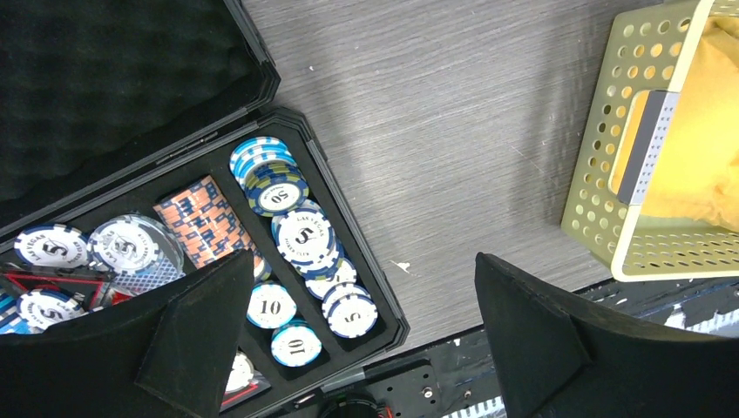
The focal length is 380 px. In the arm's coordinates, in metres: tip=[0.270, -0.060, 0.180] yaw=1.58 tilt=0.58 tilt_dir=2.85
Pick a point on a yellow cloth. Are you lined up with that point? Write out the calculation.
Yellow cloth: at (694, 186)
Going straight down, the gripper lands at: (333, 184)
Offset right in the picture ≈ 0.323 m
Offset up in the picture ≈ -0.021 m
Picture right, in the arm's axes = (cos(yaw), sin(yaw)) = (cos(1.58), sin(1.58)) = (-0.009, 1.000)
Picture up, in the arm's axes = (-sin(yaw), cos(yaw)) = (-1.000, -0.009)
Move = offset right × picture right + offset up × picture up = 0.323 × (-0.009, 1.000) + (-0.021) × (-1.000, -0.009) = (0.018, 0.323) m
New position = tip + move = (0.270, -0.060) + (0.018, 0.323) = (0.288, 0.263) m
Distance to move = √(0.018² + 0.323²) = 0.324 m
Lined up (within 0.02 m)? 0.324 ≥ 0.02, so no
